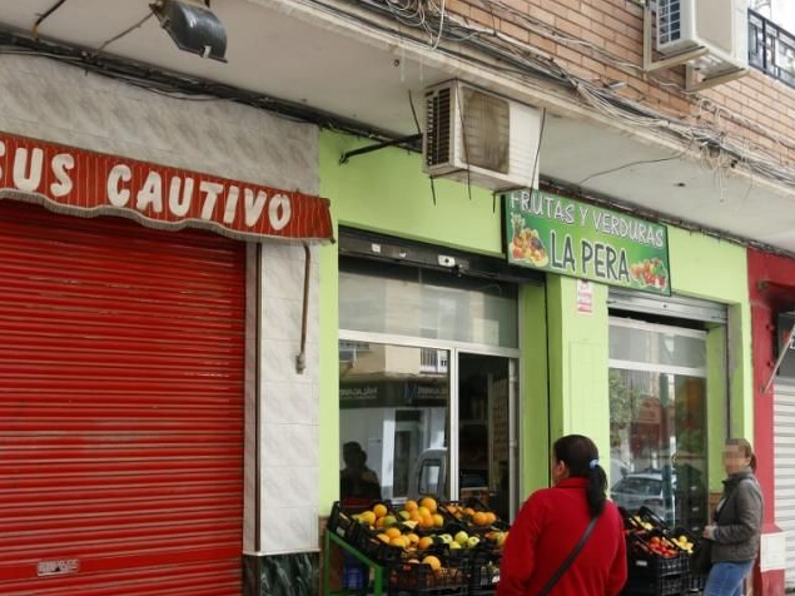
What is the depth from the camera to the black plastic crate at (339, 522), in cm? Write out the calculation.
Edge pixels: (341, 502), (341, 538)
Physical size across the view ≈ 25.9 cm
Size in the image = 538 - 502 = 36 px
Focal length ≈ 950 px
Distance = focal length * physical size / size in the image = 950 * 25.9 / 36 = 683.5 cm
